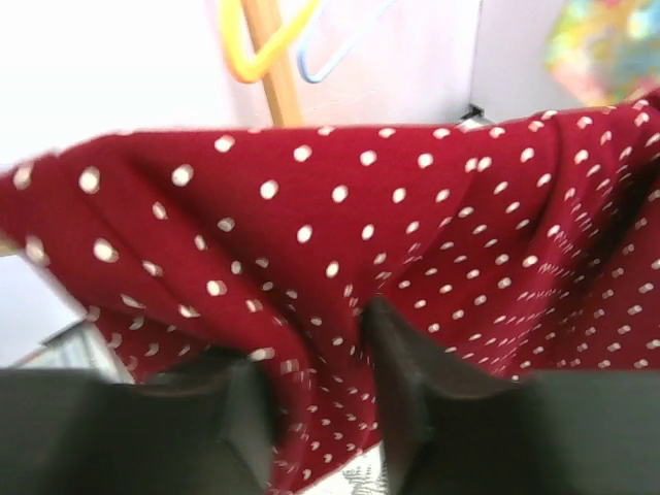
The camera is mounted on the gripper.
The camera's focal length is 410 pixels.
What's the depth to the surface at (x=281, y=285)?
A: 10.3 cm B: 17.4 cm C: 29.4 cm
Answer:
A
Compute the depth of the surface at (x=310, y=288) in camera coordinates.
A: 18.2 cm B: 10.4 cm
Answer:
B
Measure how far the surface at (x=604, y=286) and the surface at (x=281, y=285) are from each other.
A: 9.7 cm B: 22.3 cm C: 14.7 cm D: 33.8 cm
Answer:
C
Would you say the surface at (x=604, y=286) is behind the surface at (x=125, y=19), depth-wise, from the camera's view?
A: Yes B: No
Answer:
B
